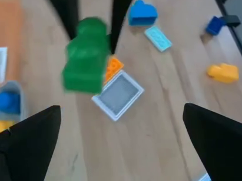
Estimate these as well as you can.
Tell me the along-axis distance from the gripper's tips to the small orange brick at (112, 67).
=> Approximately 0.290 metres
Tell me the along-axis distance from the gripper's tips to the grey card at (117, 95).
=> Approximately 0.254 metres
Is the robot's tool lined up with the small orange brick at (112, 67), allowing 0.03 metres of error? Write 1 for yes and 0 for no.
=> 0
